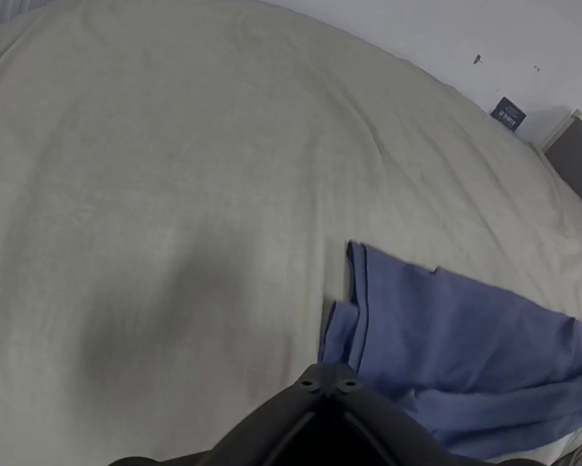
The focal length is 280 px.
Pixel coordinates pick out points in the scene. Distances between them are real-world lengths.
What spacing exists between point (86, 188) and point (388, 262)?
245 millimetres

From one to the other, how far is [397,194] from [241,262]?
18.9 cm

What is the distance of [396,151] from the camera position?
0.343 metres

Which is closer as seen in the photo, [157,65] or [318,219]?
[318,219]

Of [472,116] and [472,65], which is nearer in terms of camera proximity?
[472,116]

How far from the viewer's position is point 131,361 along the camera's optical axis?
0.131m

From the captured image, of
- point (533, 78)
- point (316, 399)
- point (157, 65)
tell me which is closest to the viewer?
point (316, 399)

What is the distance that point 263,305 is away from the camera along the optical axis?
0.175m

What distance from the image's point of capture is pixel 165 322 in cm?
15.0

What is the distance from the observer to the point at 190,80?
11.60 inches

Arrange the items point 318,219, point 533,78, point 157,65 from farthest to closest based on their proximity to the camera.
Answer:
1. point 533,78
2. point 157,65
3. point 318,219

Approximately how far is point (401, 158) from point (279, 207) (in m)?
0.202

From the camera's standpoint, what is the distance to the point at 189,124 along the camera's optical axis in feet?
0.819

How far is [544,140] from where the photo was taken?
3.194 feet

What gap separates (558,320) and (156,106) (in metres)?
0.570

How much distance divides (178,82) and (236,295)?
25.9 centimetres

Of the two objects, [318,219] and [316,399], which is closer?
[316,399]

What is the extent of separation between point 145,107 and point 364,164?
242 millimetres

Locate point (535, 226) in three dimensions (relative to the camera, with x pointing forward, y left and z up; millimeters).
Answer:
(404, -468, 16)

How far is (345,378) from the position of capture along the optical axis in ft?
0.286

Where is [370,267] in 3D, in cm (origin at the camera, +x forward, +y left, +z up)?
(21.1, -6.2, -2.7)

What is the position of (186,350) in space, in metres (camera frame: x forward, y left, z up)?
(0.145, 0.061, -0.066)

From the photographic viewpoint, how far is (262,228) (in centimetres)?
20.8
